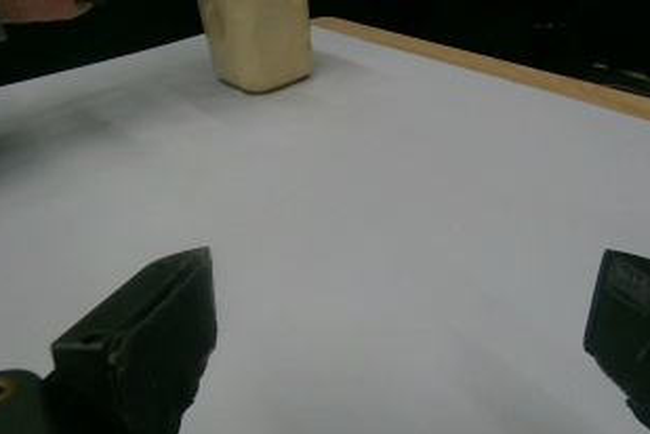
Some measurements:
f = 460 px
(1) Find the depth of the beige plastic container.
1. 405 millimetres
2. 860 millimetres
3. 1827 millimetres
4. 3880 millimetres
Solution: 1. 405 millimetres
